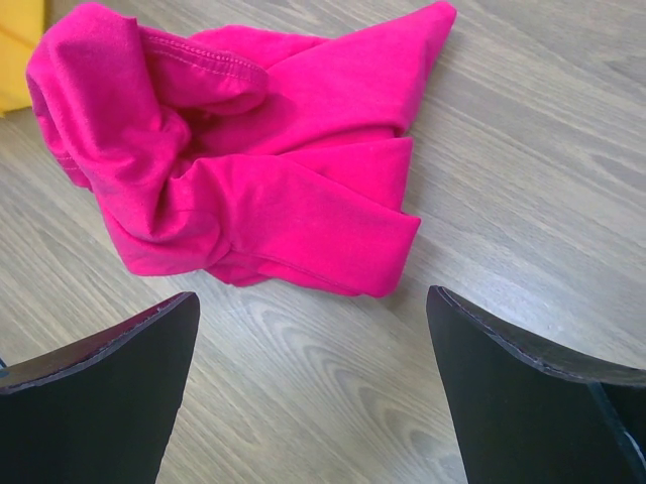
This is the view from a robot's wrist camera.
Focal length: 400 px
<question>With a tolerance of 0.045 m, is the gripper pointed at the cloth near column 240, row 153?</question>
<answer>No</answer>
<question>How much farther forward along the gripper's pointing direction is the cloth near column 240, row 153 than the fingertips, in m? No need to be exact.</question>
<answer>0.13</answer>
